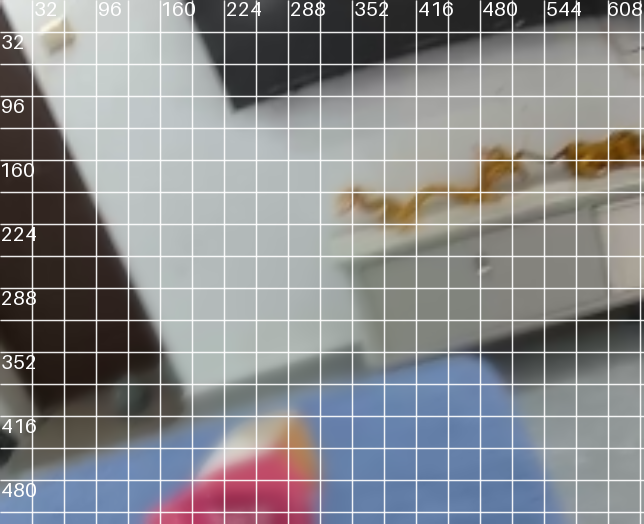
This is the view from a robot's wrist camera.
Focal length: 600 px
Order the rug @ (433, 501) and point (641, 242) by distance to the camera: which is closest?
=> the rug @ (433, 501)
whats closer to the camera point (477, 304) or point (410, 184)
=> point (477, 304)
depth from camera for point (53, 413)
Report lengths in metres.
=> about 2.36 m
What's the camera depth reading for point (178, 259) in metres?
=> about 1.68 m
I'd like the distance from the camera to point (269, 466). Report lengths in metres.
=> about 0.13 m
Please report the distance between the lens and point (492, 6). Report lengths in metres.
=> about 1.42 m
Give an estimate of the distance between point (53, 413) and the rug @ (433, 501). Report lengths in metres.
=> about 2.40 m
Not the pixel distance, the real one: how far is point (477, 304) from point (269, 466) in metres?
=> about 1.31 m
